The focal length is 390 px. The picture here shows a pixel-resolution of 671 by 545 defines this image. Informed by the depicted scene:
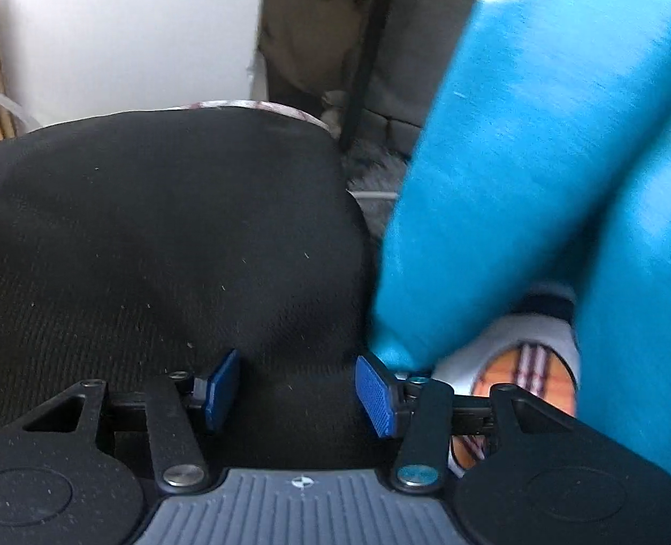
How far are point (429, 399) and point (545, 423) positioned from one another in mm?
27

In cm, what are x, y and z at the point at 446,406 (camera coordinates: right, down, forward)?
(2.3, 2.8, 7.7)

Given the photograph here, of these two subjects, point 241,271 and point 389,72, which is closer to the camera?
point 241,271

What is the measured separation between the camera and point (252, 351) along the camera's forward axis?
146mm

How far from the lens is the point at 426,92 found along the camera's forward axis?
1.420 feet

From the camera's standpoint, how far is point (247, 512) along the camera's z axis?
50 millimetres

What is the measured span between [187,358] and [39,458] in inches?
3.35

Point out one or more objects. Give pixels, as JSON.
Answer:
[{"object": "blue garment", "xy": [550, 171]}]

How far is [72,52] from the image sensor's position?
215mm

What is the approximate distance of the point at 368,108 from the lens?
1.486 feet

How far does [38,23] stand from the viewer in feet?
0.62

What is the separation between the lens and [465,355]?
0.16m

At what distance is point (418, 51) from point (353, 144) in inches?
5.55

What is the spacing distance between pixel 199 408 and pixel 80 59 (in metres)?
0.28

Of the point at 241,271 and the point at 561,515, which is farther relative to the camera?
the point at 241,271

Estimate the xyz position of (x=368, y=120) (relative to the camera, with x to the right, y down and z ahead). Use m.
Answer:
(0.043, -0.183, 0.460)

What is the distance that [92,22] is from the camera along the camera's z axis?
20.6 cm

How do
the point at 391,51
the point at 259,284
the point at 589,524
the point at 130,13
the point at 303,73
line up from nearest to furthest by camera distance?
the point at 589,524
the point at 259,284
the point at 130,13
the point at 391,51
the point at 303,73
